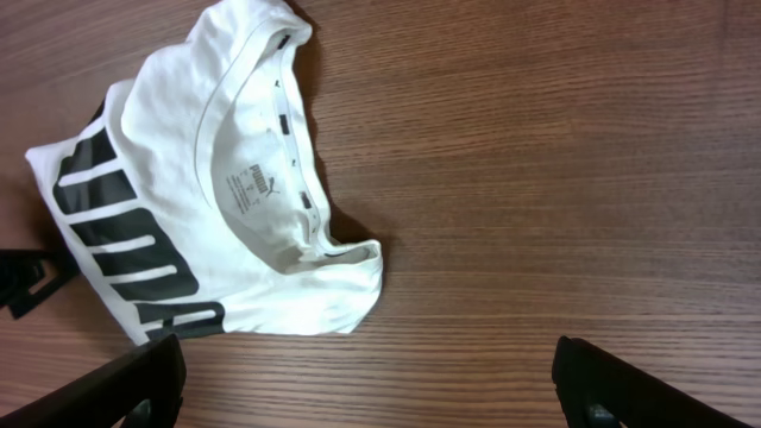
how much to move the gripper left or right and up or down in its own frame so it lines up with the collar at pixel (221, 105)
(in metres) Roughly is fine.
0.10 m to the left, 0.03 m up
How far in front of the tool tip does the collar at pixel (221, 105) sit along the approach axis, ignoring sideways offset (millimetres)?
approximately 189 mm
